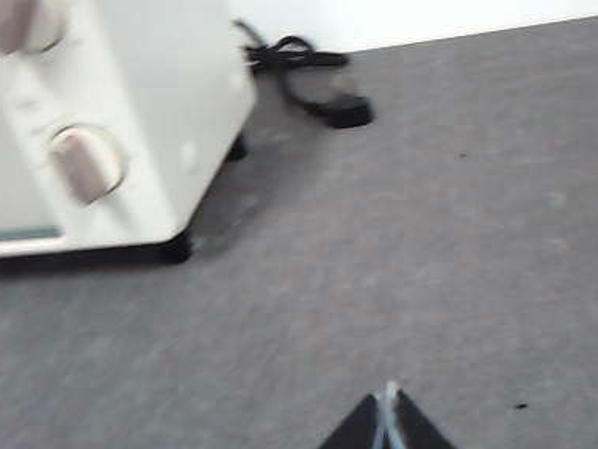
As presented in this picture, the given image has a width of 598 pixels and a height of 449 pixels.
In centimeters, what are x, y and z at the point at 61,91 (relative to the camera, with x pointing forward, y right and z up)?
(35.7, -11.0, 6.2)

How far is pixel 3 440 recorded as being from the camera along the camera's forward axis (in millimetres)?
322

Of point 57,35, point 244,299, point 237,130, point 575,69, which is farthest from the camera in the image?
point 575,69

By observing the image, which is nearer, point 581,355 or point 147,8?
point 581,355

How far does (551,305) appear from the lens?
1.071ft

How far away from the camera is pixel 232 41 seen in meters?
0.526

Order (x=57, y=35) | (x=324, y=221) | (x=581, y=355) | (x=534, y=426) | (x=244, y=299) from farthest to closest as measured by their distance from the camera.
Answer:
(x=324, y=221)
(x=244, y=299)
(x=57, y=35)
(x=581, y=355)
(x=534, y=426)

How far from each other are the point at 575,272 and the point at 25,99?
0.281 m

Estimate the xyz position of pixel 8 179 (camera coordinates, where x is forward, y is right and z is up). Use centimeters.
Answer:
(39.1, -14.8, 2.3)

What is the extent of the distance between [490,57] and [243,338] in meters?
0.426

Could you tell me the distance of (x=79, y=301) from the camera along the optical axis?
41.0cm

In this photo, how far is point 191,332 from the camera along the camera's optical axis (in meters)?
0.365

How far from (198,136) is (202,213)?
0.061 metres

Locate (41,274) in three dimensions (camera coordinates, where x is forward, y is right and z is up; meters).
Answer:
(0.445, -0.152, -0.031)

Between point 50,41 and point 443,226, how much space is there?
0.222 meters

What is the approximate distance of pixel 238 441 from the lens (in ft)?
0.958

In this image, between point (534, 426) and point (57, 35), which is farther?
point (57, 35)

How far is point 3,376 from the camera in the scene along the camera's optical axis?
14.27 inches

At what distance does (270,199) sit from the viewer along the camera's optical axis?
1.580ft

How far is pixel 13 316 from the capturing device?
0.409 m

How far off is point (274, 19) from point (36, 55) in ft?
1.406

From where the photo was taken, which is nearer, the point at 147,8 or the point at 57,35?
the point at 57,35

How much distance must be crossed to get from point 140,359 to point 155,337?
0.054 ft
